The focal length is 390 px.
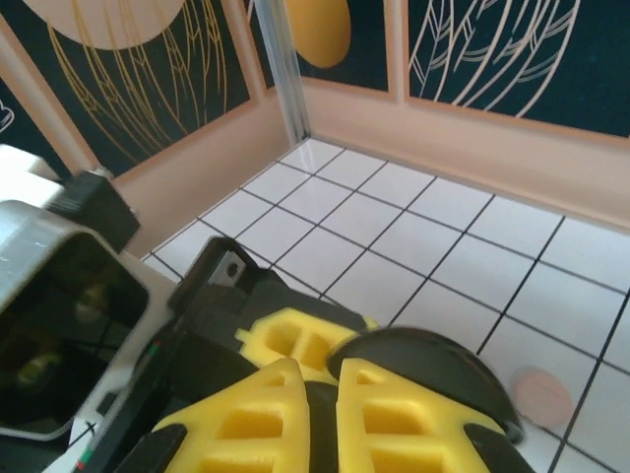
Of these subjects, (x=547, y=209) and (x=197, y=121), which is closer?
(x=547, y=209)

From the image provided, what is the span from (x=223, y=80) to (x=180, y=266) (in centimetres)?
35.4

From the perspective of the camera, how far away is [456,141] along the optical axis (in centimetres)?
63.4

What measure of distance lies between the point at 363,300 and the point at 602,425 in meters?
0.27

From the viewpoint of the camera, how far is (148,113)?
638 millimetres

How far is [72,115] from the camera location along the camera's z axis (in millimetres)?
561

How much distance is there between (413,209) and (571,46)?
0.920 feet

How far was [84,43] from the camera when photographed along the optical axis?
540 millimetres

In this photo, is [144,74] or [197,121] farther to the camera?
[197,121]

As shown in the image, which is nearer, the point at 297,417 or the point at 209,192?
the point at 297,417

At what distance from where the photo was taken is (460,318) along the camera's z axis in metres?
0.46

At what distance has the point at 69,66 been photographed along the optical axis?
0.54 meters

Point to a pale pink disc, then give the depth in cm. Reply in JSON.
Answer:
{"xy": [542, 398], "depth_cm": 36.5}

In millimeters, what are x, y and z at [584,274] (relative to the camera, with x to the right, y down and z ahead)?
(330, 41, 472)

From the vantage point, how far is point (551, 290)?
466mm

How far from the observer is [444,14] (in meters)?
0.53

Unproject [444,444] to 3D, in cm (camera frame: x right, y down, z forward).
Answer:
(1.9, 3.0, 5.7)

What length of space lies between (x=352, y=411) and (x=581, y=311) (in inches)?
18.84
